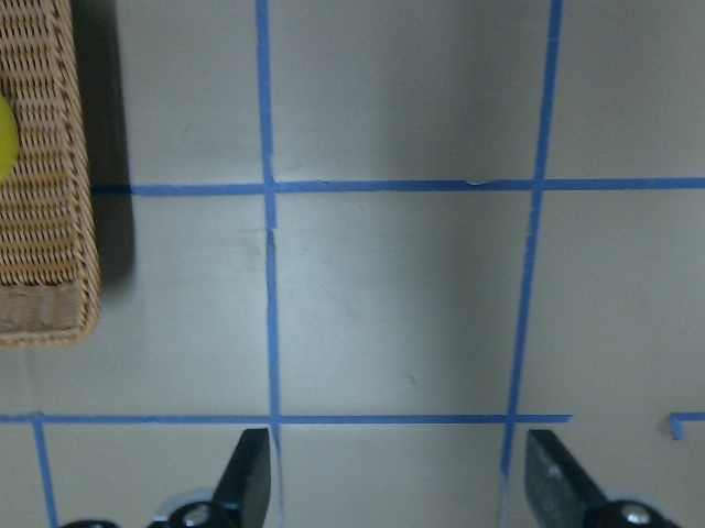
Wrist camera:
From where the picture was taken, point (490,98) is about 17.2 inches away.
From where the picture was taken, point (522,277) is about 18.9 inches away.
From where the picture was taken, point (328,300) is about 19.1 inches away.
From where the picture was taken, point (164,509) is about 21.5 inches away.
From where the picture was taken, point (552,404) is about 20.3 inches away.
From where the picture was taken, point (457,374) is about 20.0 inches away.
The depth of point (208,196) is 18.0 inches.
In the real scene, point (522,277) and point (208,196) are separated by 11.8 inches, point to point.
